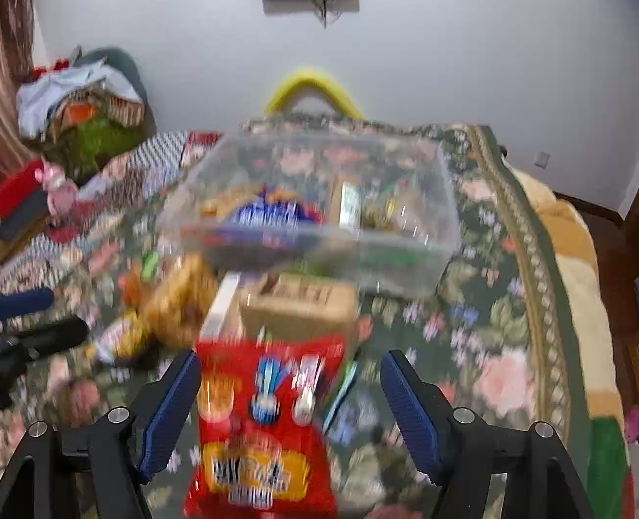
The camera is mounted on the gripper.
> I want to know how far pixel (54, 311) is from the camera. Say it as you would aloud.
Two hundred eighty-nine millimetres
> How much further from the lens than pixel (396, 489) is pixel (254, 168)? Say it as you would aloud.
Two hundred thirty-one millimetres
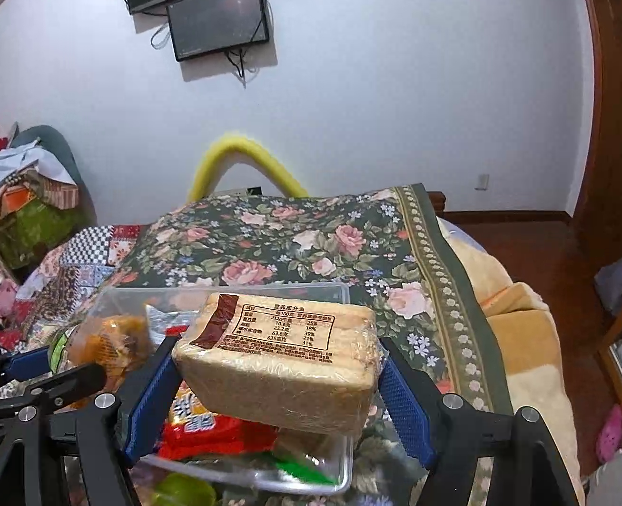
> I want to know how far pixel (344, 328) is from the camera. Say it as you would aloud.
One hundred seven millimetres
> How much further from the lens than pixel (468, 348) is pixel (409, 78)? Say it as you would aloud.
Eight hundred fifty millimetres
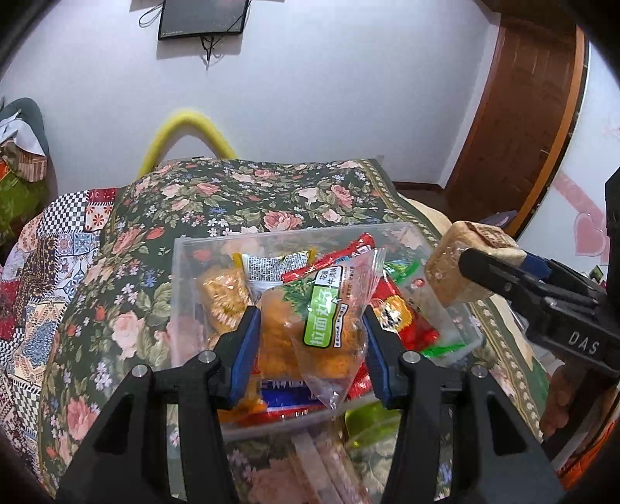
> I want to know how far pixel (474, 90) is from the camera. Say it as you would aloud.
One thousand three hundred thirty millimetres
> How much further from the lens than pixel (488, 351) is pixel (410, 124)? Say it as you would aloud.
One thousand two hundred thirty-eight millimetres
